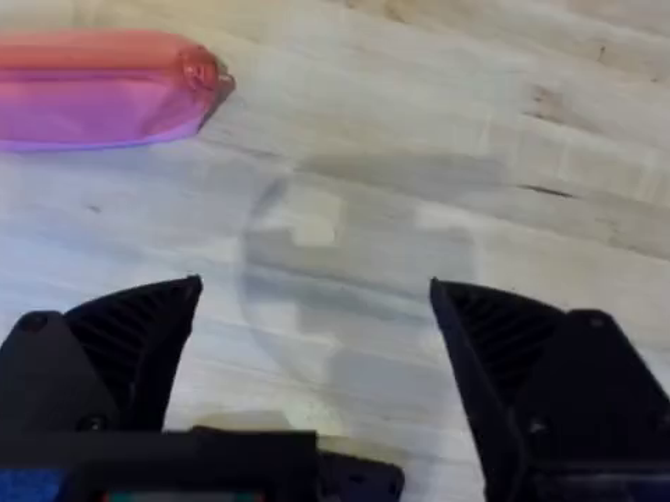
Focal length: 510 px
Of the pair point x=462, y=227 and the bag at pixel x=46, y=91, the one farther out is point x=462, y=227.
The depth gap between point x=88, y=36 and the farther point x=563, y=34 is 0.08 m.
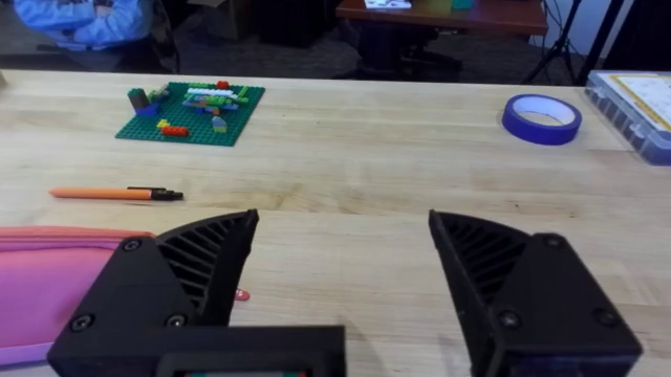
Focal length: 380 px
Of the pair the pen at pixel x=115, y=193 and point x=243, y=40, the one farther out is point x=243, y=40.
